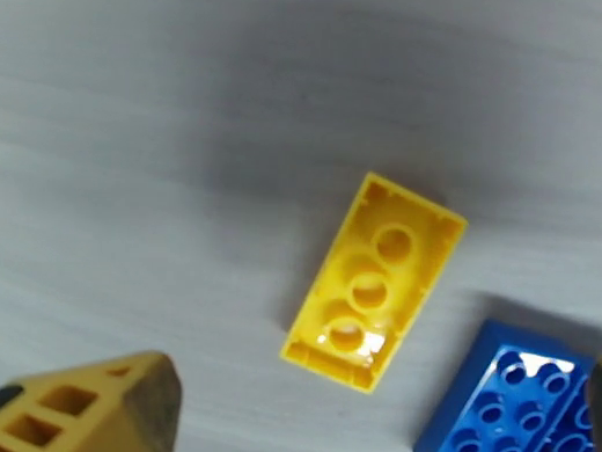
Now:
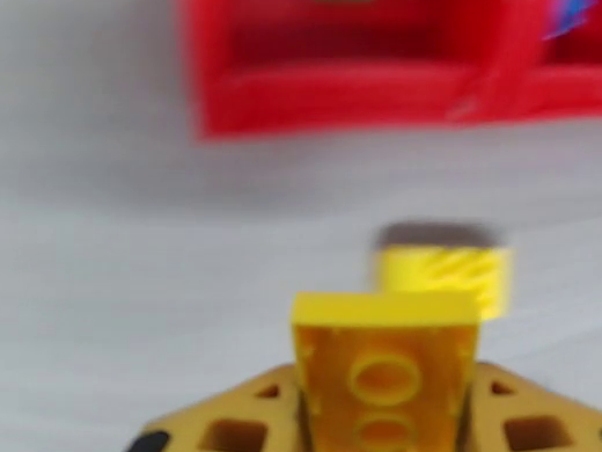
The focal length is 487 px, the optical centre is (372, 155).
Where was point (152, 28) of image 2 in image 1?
out of view
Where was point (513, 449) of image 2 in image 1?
on the gripper
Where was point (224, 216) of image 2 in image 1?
out of view
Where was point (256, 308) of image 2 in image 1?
out of view
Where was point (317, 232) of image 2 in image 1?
out of view
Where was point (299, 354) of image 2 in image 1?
moved
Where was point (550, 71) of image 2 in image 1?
out of view
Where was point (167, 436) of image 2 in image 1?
on the gripper
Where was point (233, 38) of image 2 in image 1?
out of view
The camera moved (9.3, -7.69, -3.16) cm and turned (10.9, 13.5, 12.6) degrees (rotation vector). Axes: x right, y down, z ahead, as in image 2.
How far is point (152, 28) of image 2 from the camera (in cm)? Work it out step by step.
Match in image 1: out of view, so can't triangulate
Estimated depth ~ 19.9 cm
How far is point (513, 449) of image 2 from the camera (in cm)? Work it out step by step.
Match in image 1: it moves with the camera, so can't triangulate
Estimated depth ~ 7.0 cm
